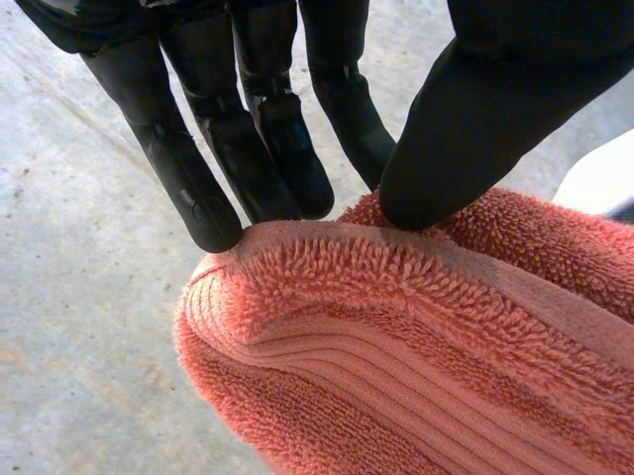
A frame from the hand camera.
Distance from the spot at (577,185) to the spot at (171,313) (cm)? 82.8 cm
Distance from the spot at (181,283) to the spot at (26,417) (cm)? 27.9 cm
Distance from the spot at (115,369) to the spot at (147,222) (cm)? 24.0 cm
Which is the closer of the two, the spot at (577,185) or the spot at (147,222)? the spot at (147,222)
How much distance separates the camera from the spot at (171,313) (cm)? 63.0 cm
distance camera the spot at (115,369)
(in cm) 59.0 cm
